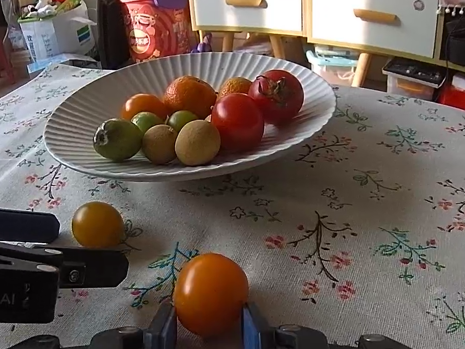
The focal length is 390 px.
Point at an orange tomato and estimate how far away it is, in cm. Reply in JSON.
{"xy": [210, 294], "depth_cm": 13.5}
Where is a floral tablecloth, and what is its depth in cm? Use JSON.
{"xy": [444, 235], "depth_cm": 19.2}
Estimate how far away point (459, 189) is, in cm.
22.0
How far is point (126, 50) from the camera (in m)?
1.390
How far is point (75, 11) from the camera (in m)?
1.380
